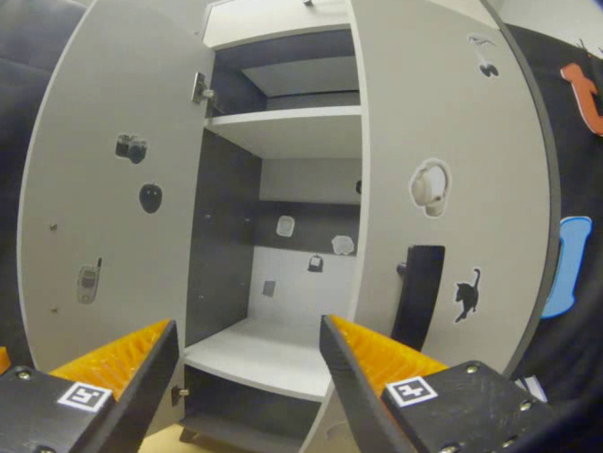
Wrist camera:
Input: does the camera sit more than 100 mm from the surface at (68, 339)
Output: Yes
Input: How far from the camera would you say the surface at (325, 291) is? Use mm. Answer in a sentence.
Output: From where the picture was taken, the surface at (325, 291) is about 642 mm away.
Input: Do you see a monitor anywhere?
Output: No
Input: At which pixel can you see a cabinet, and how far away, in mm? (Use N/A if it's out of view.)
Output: (289, 132), 430 mm
